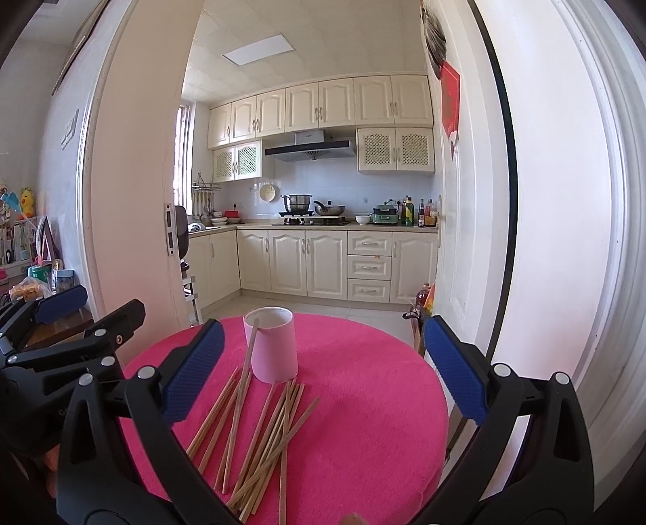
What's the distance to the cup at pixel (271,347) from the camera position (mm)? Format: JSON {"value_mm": 348}
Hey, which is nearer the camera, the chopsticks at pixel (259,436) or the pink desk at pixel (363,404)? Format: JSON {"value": "chopsticks"}
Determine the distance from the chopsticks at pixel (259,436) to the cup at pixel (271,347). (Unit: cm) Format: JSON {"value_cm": 13.9}
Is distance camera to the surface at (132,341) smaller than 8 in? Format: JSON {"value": false}
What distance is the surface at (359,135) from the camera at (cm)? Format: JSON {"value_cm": 230.1}
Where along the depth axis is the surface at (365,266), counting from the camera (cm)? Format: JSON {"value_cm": 227.3}
